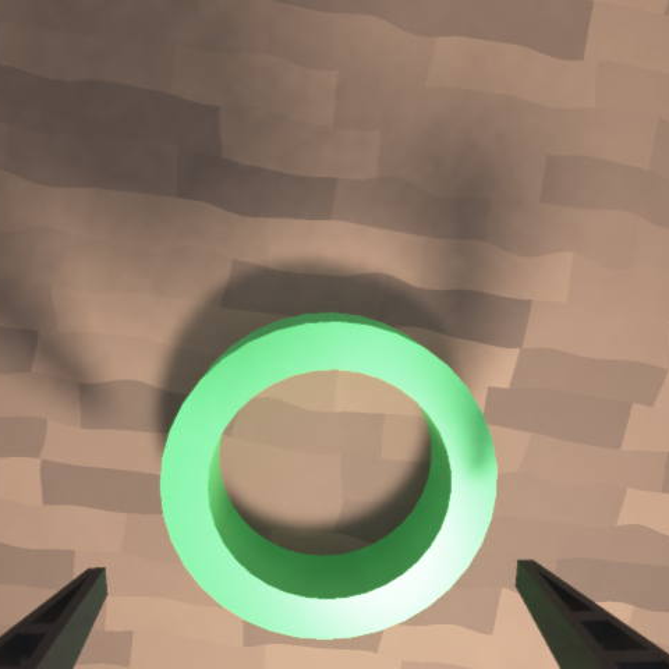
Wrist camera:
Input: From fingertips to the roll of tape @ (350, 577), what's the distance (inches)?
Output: The distance separating the roll of tape @ (350, 577) from the fingertips is 1.9 inches.
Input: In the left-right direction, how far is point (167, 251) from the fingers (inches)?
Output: The arm's lateral step to align the jaws with point (167, 251) is 1.8 inches left.
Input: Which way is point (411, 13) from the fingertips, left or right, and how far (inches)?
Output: The left/right gap between the gripper fingers and point (411, 13) measures 1.3 inches right.
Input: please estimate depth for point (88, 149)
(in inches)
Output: The image puts point (88, 149) at a depth of 6.4 inches.
